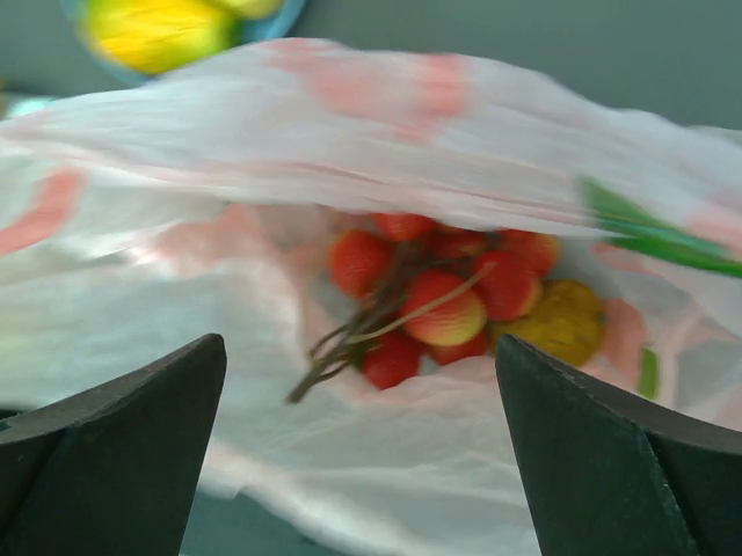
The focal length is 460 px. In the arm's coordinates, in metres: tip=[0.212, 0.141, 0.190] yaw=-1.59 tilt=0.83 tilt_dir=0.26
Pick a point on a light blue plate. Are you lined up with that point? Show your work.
Light blue plate: pixel (276, 26)
Spot straight below the gripper: (435, 290)
Gap right in the picture ≈ -0.107 m
Gap up in the picture ≈ 0.181 m
Picture right, in the arm's axes = (cos(yaw), sin(yaw)) = (cos(-1.59), sin(-1.59)) = (-0.019, -1.000)
Picture up, in the arm's axes = (-sin(yaw), cos(yaw)) = (1.000, -0.019)
Move = gap right × picture right + gap up × picture up = -0.107 × (-0.019, -1.000) + 0.181 × (1.000, -0.019) = (0.183, 0.104) m
New position = tip + move = (0.212, 0.141) + (0.183, 0.104) = (0.395, 0.245) m
Length of the move = √(0.183² + 0.104²) = 0.210 m
Lined up (within 0.02 m)? 0.210 ≥ 0.02, so no
